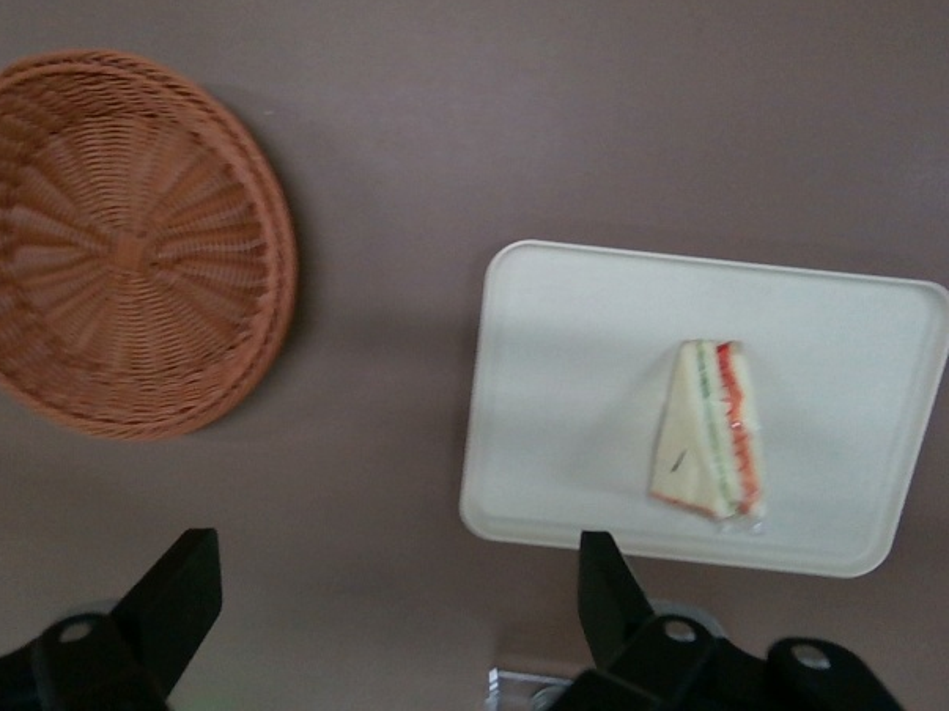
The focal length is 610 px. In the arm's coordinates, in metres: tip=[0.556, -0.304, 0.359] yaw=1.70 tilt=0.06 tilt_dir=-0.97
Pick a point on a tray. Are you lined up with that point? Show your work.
Tray: pixel (572, 365)
Spot straight below the gripper: (455, 322)
Gap right in the image: about 0.098 m
Gap up in the image: about -0.036 m
Image right, in the arm's axes = (cos(yaw), sin(yaw)) = (cos(1.70), sin(1.70)) = (-0.129, 0.992)
Image up, in the arm's axes = (-sin(yaw), cos(yaw)) = (-0.992, -0.129)
Move = gap right * image right + gap up * image up = 0.098 * (-0.129, 0.992) + (-0.036) * (-0.992, -0.129) = (0.023, 0.102) m
Goal = tip + move = (0.556, -0.304) + (0.023, 0.102) = (0.579, -0.202) m
Length of the move = sqrt(0.023^2 + 0.102^2) = 0.105 m
Lined up (within 0.02 m)? 0.105 >= 0.02, so no
